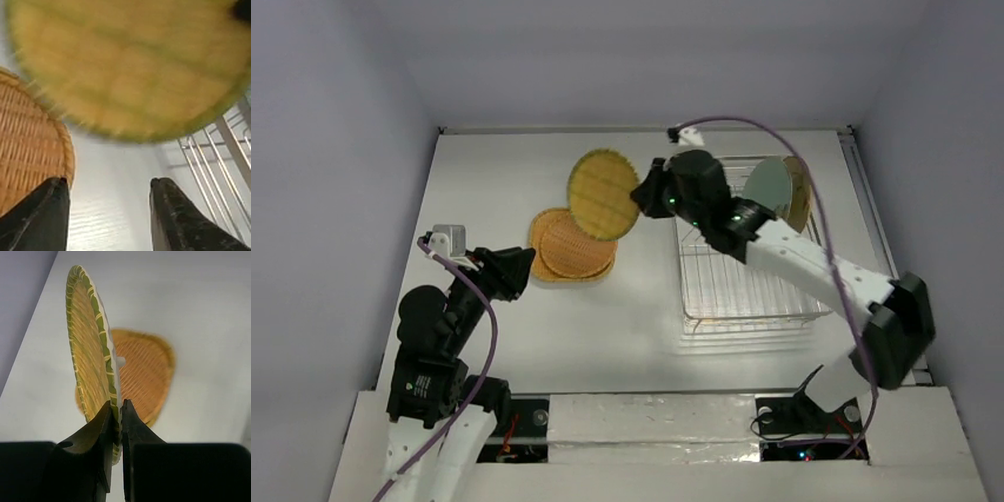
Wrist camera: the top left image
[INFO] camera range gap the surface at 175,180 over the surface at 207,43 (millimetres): 218
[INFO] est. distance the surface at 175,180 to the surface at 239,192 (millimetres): 89
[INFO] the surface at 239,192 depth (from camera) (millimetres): 588
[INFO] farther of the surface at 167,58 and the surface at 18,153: surface at 18,153
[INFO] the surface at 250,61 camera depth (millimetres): 330
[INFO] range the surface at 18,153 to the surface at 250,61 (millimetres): 217
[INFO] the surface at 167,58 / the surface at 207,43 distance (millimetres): 28
